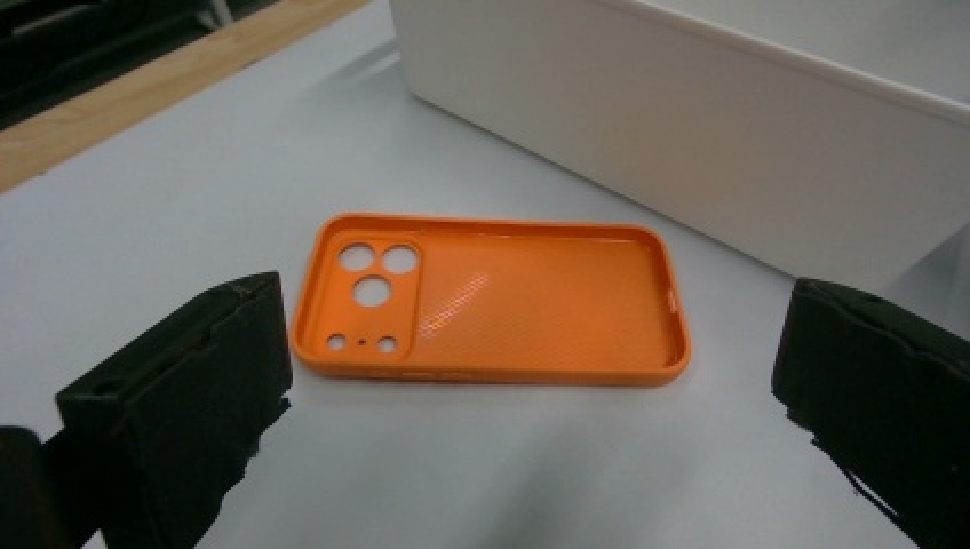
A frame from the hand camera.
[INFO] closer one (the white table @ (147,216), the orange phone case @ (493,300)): The orange phone case
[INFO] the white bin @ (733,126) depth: 18.4 centimetres
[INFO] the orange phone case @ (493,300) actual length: 15.6 centimetres
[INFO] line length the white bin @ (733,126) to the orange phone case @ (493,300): 11.4 centimetres
